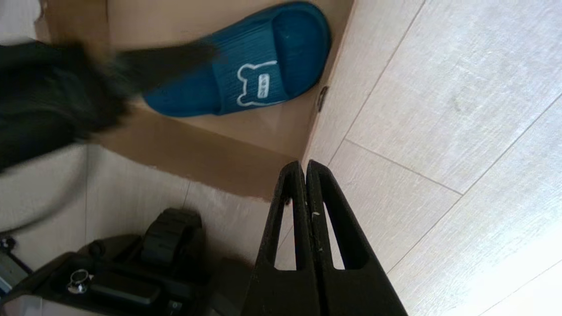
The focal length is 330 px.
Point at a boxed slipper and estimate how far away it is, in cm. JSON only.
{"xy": [251, 70], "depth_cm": 38.3}
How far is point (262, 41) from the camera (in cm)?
37.2
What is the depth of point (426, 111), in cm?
42.6
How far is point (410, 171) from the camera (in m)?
0.478
